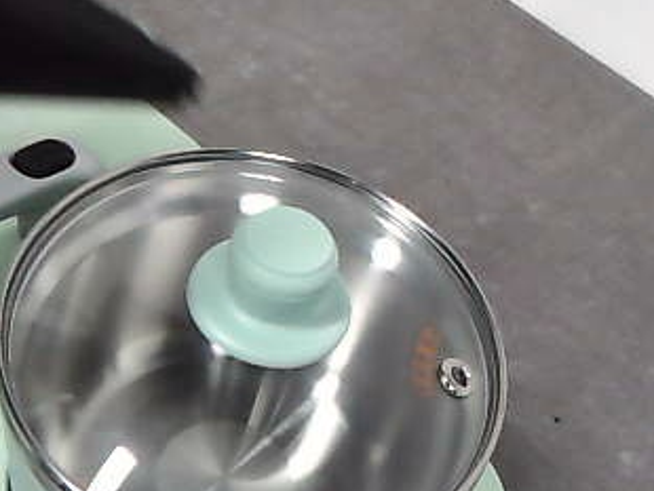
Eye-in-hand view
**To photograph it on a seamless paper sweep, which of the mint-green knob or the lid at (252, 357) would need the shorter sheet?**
the mint-green knob

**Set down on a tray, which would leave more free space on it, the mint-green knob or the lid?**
the mint-green knob

